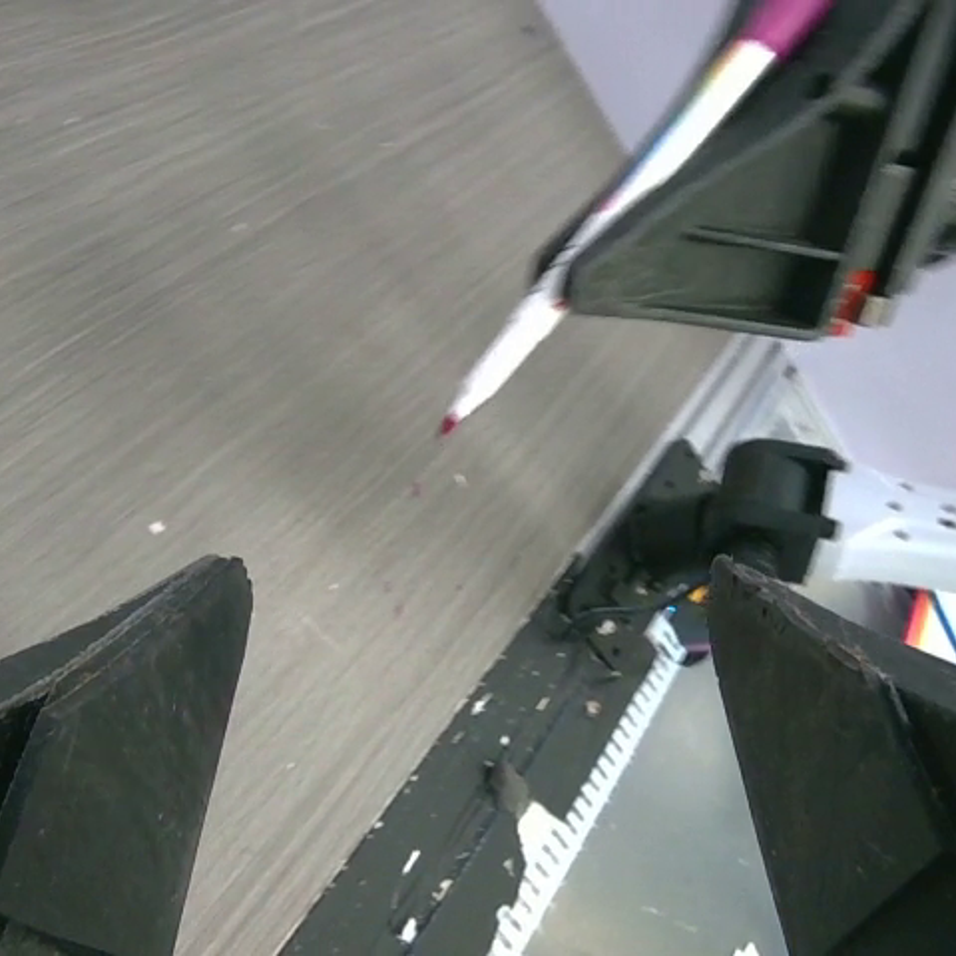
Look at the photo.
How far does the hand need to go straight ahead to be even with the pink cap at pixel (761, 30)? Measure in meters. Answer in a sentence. The gripper's remaining advance to be level with the pink cap at pixel (761, 30) is 0.140 m.
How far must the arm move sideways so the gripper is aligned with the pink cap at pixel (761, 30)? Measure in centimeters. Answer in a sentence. Taken left-right from the claw, the pink cap at pixel (761, 30) is located 7.5 cm right.
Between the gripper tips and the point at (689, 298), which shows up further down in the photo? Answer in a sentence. The gripper tips are further down in the photo.
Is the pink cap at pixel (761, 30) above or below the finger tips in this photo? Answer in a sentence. In the photo, the pink cap at pixel (761, 30) is above the finger tips.
